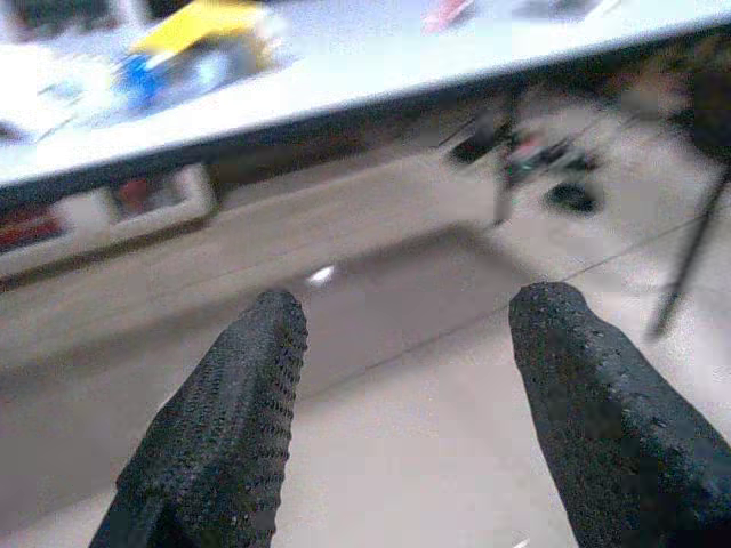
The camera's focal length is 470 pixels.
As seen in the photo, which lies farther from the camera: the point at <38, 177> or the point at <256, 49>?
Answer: The point at <256, 49>
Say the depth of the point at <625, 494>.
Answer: Around 62mm
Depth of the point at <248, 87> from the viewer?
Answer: Around 454mm
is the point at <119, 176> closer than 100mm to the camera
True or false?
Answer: False
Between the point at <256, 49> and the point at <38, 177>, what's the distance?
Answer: Around 245mm
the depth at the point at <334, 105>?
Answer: Around 389mm
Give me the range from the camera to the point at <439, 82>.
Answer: Around 418mm
